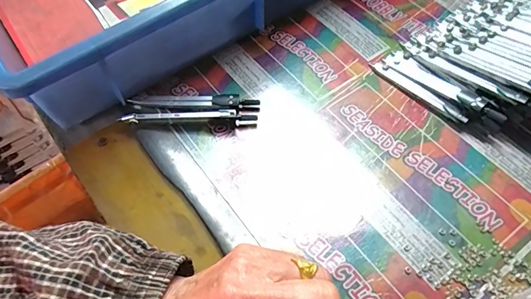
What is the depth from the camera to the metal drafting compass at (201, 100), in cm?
33.4
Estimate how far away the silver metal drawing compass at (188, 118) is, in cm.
32.0
